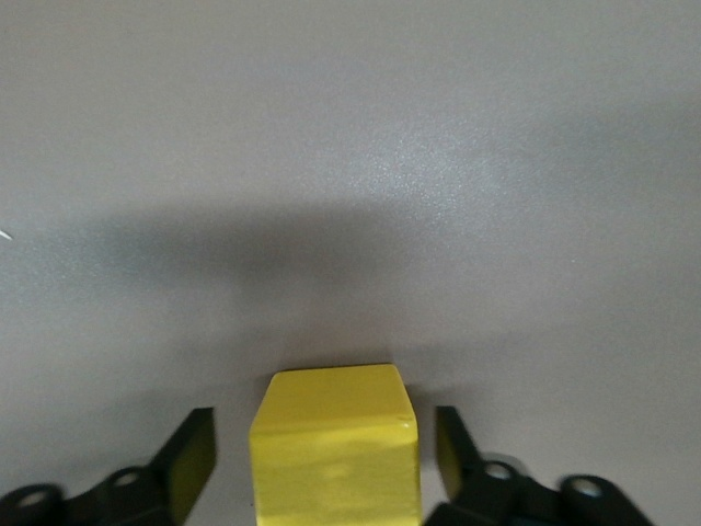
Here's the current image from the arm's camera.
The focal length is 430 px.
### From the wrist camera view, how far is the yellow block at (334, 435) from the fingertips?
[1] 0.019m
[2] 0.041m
2

